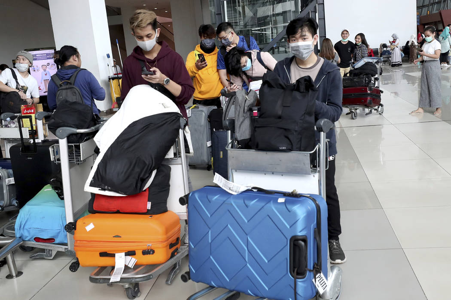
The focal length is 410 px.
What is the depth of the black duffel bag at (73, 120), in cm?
258.8
